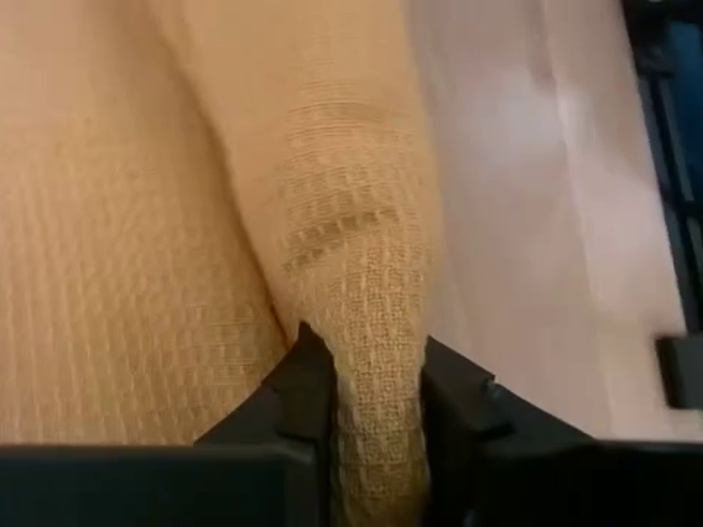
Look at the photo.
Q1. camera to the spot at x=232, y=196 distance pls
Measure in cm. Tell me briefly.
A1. Roughly 12.1 cm from the viewpoint.

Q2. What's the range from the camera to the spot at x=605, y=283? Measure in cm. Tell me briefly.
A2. 17.9 cm.

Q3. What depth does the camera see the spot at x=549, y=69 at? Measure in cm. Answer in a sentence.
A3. The spot at x=549, y=69 sits about 18.8 cm away.

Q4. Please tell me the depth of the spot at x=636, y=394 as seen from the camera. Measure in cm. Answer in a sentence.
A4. The camera is 17.5 cm from the spot at x=636, y=394.

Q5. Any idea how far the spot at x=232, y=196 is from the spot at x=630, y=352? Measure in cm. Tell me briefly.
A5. 15.1 cm

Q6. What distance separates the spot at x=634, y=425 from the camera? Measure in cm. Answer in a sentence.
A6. It's about 17.2 cm away.

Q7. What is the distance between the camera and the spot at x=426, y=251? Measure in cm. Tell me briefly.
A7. Looks like 9.5 cm.

